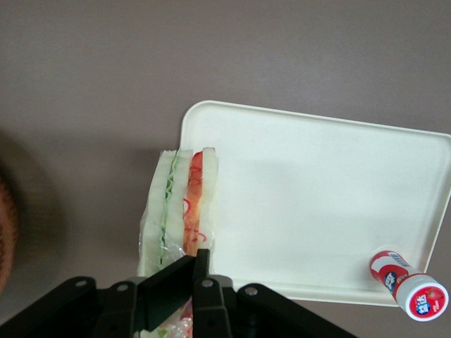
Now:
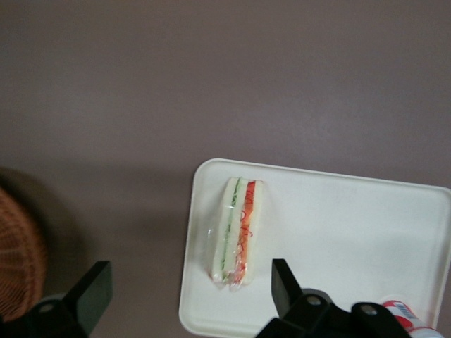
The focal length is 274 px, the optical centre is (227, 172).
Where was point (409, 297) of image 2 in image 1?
[403, 247]
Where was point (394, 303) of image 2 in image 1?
[388, 253]
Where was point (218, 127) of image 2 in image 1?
[209, 64]
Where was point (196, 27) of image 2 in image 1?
out of view
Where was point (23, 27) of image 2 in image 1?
out of view
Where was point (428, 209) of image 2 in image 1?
[429, 158]
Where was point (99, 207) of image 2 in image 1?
[74, 157]
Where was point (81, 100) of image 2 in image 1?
[43, 28]
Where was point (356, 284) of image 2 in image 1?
[352, 235]
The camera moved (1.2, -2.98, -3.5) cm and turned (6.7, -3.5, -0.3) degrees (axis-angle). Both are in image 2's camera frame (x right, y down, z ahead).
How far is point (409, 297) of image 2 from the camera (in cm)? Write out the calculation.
In image 1: (403, 247)
Lens distortion: small
Corrected for the turn = (403, 247) rotated by (-6.7, 3.5, 0.3) degrees = (435, 288)
Parallax in x = 435 − 409 = 26 px
Pixels from centre = 435 − 227 = 208 px
Depth = (focal length × move right − pixels from centre × move ahead) / parallax = (274 × 1.2 − 208 × (-3.5)) / 26 = (328.8 − (-728)) / 26 = 1056.8 / 26 = 40.6 cm
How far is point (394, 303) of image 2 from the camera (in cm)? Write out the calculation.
In image 1: (388, 253)
Lens distortion: small
Corrected for the turn = (388, 253) rotated by (-6.7, 3.5, 0.3) degrees = (419, 294)
Parallax in x = 419 − 394 = 25 px
Pixels from centre = 419 − 227 = 192 px
Depth = (focal length × move right − pixels from centre × move ahead) / parallax = (274 × 1.2 − 192 × (-3.5)) / 25 = (328.8 − (-672)) / 25 = 1000.8 / 25 = 40.0 cm
